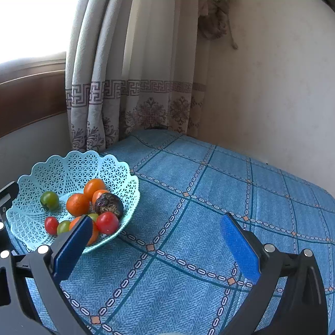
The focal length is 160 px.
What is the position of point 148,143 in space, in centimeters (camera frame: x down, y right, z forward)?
(-6.8, -5.4, 45.0)

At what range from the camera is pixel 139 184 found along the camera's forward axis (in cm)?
30.7

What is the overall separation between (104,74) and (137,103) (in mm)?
189

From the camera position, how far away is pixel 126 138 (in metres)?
0.432

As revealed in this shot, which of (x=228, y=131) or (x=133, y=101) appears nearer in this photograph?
(x=133, y=101)

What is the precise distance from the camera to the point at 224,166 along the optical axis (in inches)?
16.00

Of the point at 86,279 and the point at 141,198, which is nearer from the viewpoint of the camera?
the point at 86,279

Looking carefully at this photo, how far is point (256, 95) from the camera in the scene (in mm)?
866

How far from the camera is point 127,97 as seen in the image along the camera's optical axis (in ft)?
1.371

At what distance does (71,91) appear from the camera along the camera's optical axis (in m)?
0.255

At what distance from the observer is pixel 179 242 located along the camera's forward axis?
21.5cm

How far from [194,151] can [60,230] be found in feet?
1.265

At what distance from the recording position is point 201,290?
15.6 cm

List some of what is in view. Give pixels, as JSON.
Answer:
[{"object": "curtain", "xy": [106, 102]}]

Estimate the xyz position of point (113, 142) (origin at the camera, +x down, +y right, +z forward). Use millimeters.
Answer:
(-68, -145, 408)

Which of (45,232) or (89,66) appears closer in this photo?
(45,232)

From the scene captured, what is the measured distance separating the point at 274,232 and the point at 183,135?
43.7 cm

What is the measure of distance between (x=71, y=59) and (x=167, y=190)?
34.4 cm
